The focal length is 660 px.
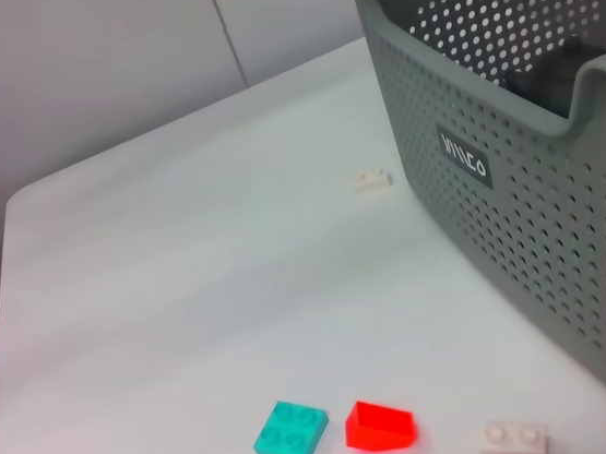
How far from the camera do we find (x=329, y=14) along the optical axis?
79.6 cm

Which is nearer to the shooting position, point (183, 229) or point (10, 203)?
point (183, 229)

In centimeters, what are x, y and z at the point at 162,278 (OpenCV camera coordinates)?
(-11.2, 4.1, 53.5)

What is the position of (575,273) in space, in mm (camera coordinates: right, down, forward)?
(124, 21, 299)

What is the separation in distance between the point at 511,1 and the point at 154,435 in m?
0.401

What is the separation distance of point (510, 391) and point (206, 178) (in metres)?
0.373

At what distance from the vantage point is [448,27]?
19.62 inches

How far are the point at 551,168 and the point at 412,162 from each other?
0.617 feet

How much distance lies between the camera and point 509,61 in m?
0.525

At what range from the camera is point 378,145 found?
1.915 ft

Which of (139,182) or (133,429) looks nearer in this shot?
(133,429)

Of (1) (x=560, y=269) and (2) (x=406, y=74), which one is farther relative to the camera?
(2) (x=406, y=74)

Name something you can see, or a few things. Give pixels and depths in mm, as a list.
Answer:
- bin wall (539, 233): 311 mm

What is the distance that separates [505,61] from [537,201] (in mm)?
260

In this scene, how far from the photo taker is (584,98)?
0.224m

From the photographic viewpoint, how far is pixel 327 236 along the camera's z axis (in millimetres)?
508

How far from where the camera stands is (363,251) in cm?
48.0

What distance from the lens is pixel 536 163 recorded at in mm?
284
